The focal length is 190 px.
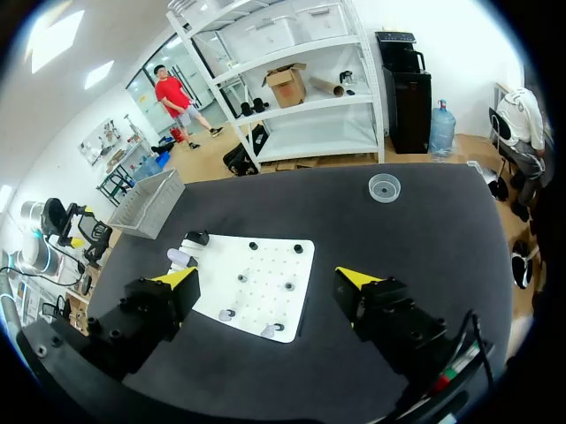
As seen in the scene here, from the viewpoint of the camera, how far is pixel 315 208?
13.13 inches

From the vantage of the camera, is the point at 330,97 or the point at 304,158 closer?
the point at 330,97

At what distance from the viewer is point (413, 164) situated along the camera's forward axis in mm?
302

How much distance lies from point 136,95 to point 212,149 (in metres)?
3.31

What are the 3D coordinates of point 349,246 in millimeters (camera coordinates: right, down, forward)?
(117, 62, 260)

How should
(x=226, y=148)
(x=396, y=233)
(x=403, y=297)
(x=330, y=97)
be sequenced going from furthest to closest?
1. (x=226, y=148)
2. (x=330, y=97)
3. (x=396, y=233)
4. (x=403, y=297)

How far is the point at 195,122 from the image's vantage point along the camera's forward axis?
3719mm

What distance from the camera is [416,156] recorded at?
1.18m

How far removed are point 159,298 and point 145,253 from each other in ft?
1.70

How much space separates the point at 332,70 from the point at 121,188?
3793 millimetres

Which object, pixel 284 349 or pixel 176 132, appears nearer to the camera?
pixel 284 349

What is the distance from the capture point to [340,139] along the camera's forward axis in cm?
144.5

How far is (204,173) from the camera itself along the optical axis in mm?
2296

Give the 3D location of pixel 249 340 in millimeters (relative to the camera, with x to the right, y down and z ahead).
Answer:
(-32, 194, 217)

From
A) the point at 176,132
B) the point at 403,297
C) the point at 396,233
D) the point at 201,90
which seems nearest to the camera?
the point at 403,297

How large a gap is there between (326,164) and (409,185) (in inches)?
51.63

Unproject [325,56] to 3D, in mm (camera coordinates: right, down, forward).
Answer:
(436, -1235, 1122)

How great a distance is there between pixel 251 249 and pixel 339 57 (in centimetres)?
162.2

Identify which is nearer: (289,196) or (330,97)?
(289,196)

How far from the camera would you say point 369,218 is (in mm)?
276

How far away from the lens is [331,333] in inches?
7.45

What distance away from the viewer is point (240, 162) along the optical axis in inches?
71.38

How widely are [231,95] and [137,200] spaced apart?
3.25m
